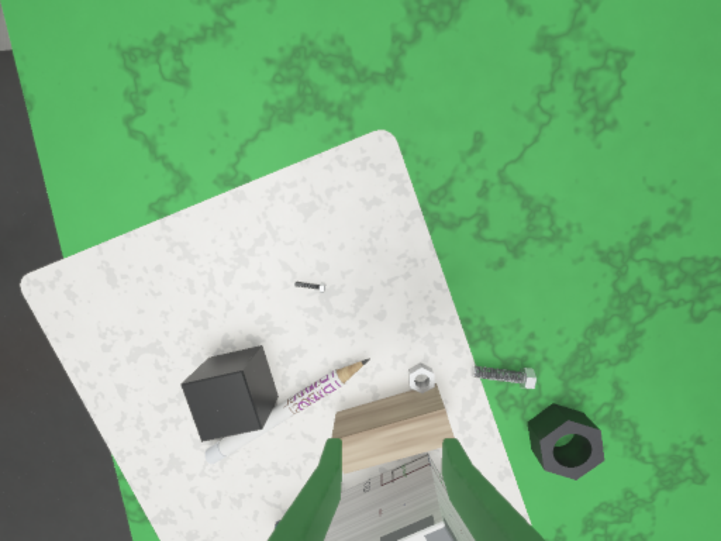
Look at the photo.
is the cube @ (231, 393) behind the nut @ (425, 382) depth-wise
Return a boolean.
false
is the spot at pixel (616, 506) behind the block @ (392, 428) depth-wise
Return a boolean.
true
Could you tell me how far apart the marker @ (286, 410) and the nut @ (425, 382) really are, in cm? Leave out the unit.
10
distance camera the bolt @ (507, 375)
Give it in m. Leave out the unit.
0.24
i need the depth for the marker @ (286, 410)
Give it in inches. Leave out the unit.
10
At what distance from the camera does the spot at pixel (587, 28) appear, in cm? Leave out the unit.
21
